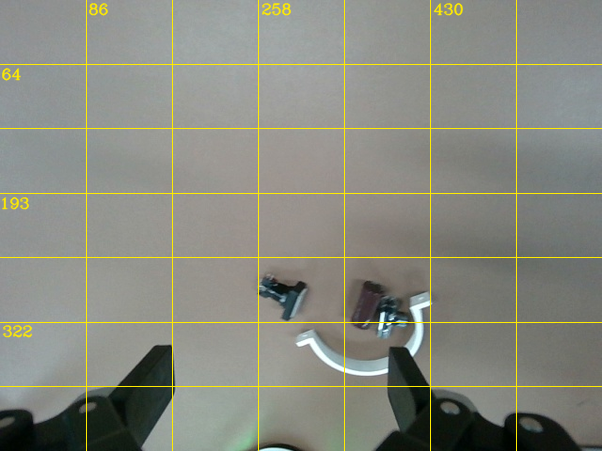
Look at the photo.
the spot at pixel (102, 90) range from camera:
46.9 cm.
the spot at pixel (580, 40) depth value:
36.2 cm.
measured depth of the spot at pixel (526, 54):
37.3 cm.
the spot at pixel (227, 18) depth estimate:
41.3 cm.
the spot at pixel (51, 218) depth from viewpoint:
55.5 cm.
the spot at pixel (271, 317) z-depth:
54.3 cm.
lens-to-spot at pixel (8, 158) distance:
53.1 cm.
